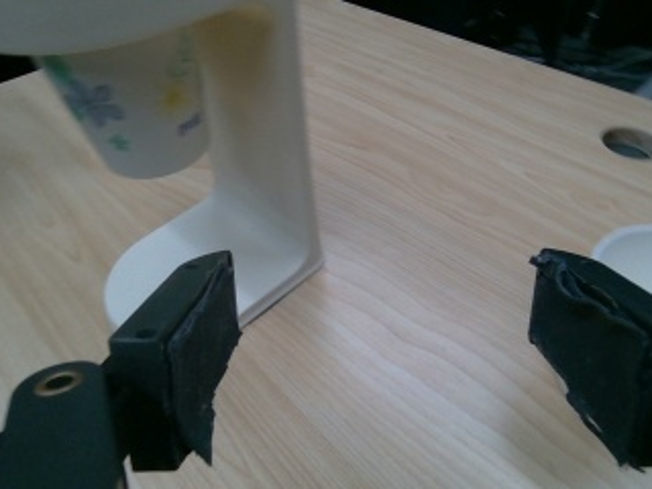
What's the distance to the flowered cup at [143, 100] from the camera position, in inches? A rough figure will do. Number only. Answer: 7
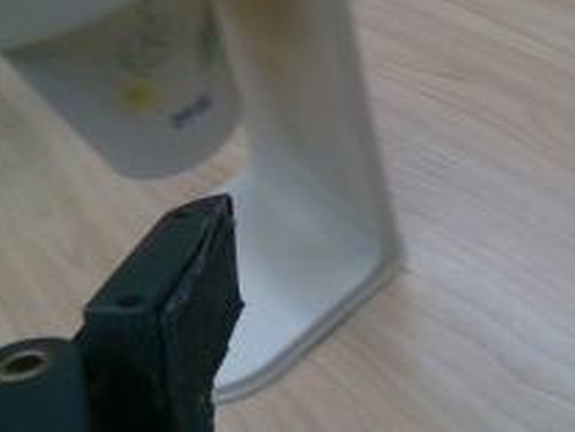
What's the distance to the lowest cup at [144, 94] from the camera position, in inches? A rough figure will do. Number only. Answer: 7
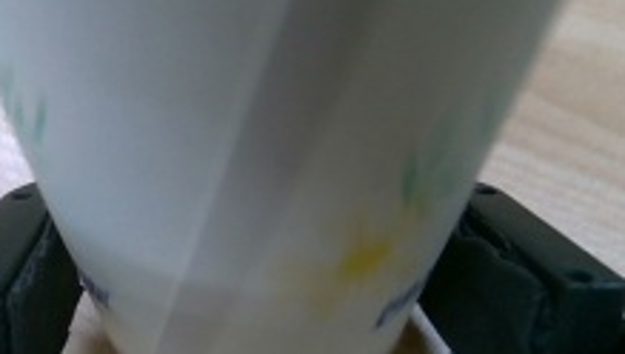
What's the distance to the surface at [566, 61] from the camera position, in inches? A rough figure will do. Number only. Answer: 6
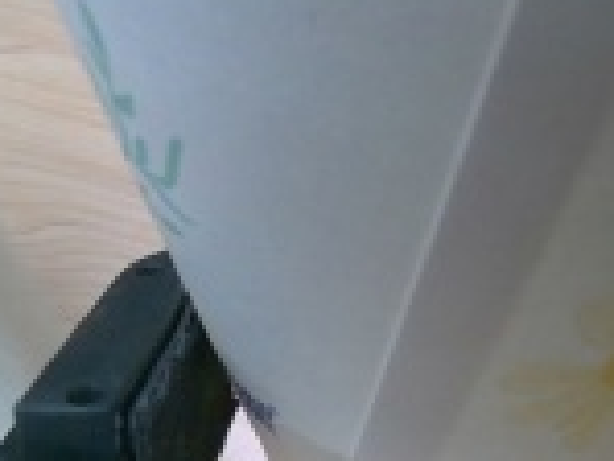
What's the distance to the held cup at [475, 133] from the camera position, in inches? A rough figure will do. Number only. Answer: 2
